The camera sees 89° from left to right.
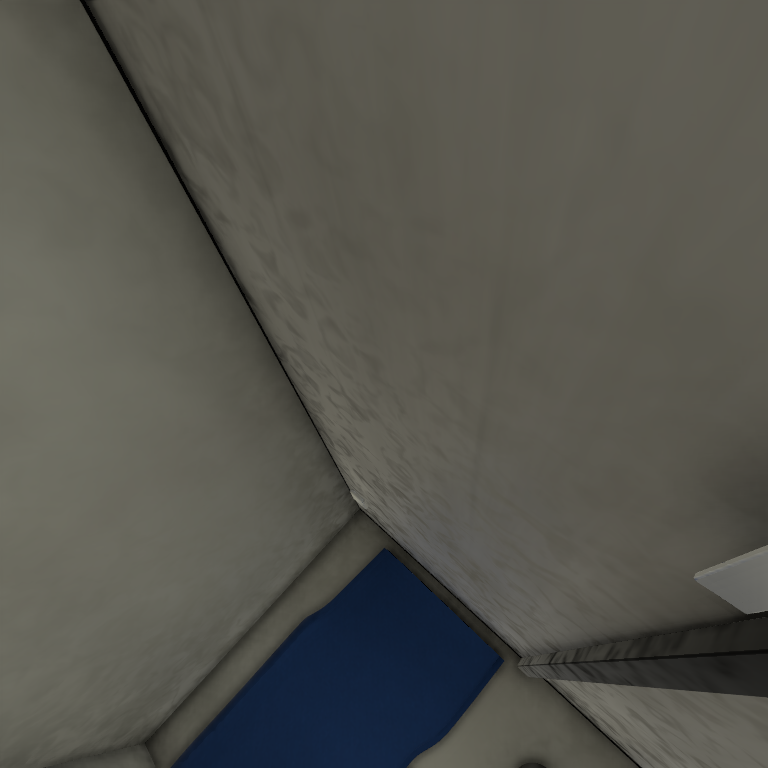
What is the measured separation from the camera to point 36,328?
0.26 m

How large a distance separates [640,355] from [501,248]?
0.175 feet

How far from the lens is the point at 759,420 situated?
10.4 cm

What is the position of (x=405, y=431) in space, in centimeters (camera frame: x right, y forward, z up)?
(1.7, 31.0, -3.8)

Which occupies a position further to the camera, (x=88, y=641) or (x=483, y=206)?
(x=88, y=641)

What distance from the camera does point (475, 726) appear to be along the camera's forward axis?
61.1 centimetres

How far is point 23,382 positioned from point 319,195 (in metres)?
0.25

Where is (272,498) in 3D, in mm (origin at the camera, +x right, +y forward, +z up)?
(-164, 570, -168)

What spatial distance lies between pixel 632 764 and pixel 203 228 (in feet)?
2.89

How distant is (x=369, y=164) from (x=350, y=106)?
0.060 feet

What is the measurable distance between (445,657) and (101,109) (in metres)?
0.81

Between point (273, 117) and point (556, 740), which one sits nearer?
point (273, 117)

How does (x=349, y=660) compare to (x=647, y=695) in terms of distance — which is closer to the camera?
(x=647, y=695)

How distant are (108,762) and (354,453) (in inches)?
23.45

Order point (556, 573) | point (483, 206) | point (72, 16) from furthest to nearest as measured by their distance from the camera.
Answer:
point (556, 573)
point (72, 16)
point (483, 206)

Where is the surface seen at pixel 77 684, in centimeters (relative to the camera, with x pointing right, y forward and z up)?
(-36.3, 46.0, -35.6)

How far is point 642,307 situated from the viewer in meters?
0.11

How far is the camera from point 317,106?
14.1 cm

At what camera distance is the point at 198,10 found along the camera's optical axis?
151 mm

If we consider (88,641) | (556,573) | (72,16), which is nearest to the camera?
(72,16)

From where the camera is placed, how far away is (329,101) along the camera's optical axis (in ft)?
0.44

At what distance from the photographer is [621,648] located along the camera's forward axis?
269mm

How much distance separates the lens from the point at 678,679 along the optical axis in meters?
0.21
